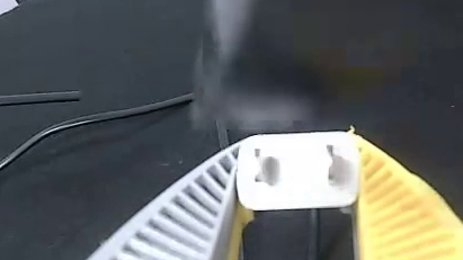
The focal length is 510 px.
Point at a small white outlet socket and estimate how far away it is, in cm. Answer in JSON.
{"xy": [297, 171], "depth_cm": 10.5}
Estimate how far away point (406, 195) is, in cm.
10.0
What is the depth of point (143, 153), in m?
0.294
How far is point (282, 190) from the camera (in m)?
0.104
